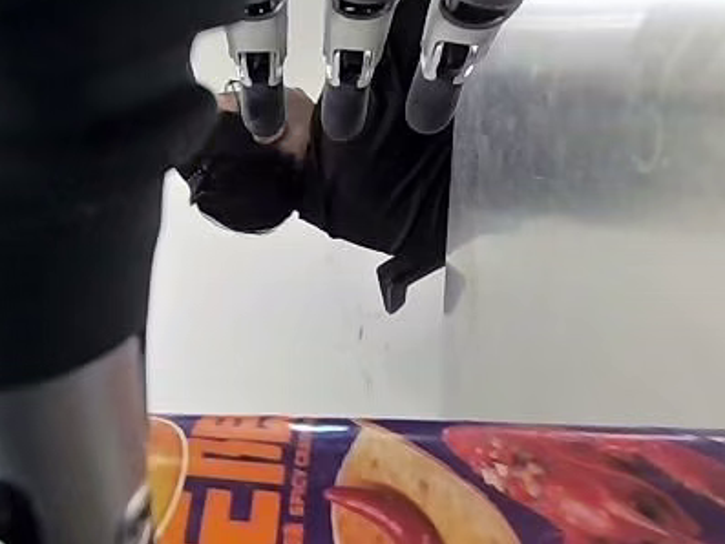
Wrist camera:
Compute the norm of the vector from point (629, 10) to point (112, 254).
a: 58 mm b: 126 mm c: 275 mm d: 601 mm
c
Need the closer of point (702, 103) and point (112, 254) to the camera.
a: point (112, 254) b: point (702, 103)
a
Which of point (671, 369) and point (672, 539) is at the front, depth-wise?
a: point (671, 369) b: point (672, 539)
b
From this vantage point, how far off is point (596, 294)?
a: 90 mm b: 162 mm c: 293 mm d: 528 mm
c
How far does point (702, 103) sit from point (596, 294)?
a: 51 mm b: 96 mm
b
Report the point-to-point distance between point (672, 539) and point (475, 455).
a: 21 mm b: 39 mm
b
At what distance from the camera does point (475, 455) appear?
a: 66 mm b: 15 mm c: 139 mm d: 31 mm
c
